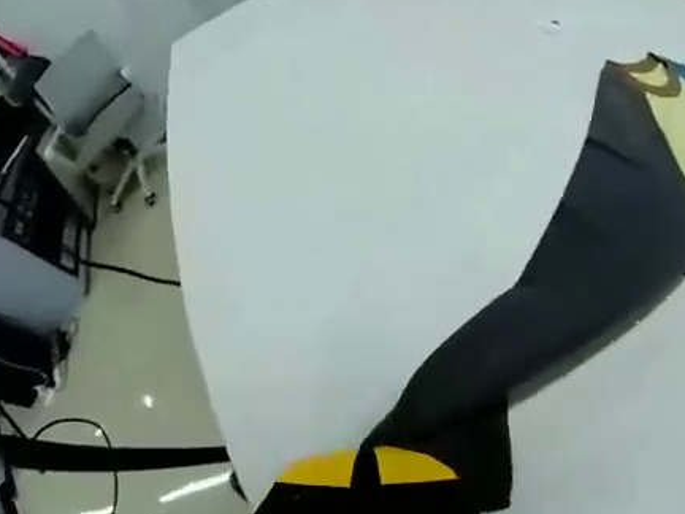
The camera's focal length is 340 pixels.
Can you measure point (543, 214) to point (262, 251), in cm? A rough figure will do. About 18 centimetres
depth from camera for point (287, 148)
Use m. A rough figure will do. About 0.27 metres
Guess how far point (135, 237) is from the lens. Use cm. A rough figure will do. About 149 centimetres
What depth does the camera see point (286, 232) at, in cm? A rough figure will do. About 23 centimetres
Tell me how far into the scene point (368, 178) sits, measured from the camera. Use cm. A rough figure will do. About 23 centimetres
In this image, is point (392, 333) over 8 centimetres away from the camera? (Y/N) Y
